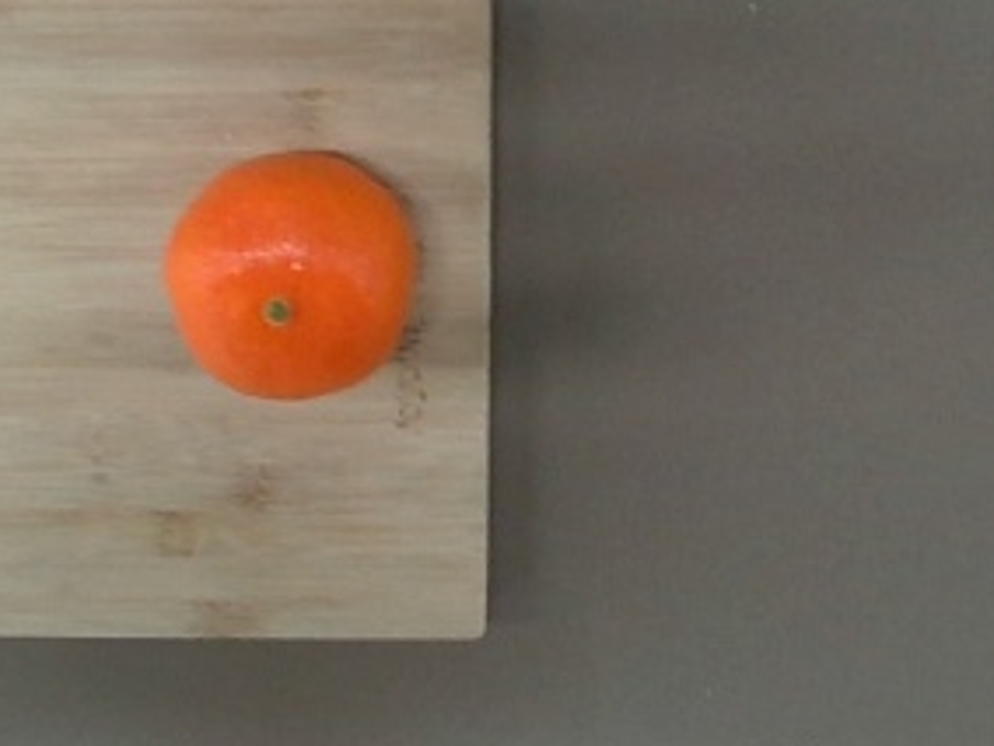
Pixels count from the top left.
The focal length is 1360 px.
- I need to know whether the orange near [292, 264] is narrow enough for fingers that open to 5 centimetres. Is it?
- No
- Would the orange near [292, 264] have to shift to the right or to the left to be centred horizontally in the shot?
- Right
